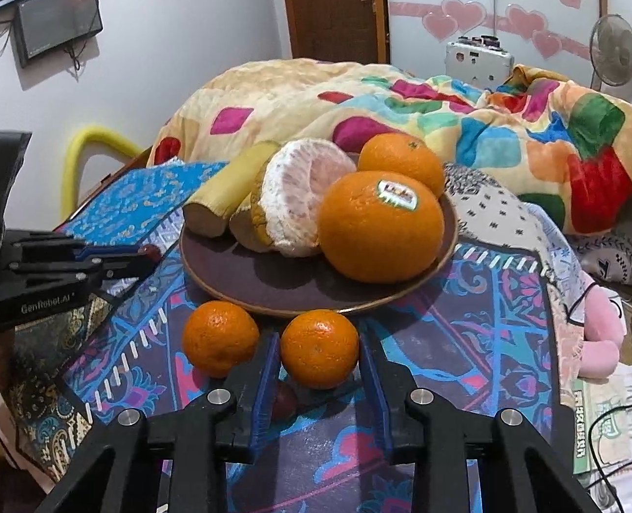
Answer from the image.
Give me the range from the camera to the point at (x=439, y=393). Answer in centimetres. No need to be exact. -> Estimated at 12 cm.
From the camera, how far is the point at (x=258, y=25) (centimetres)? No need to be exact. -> I'd estimate 190 cm.
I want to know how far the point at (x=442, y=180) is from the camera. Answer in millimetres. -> Approximately 189 mm.
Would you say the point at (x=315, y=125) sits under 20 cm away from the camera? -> no
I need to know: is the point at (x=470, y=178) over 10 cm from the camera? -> yes
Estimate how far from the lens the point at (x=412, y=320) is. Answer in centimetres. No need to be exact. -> I'd estimate 16 cm.
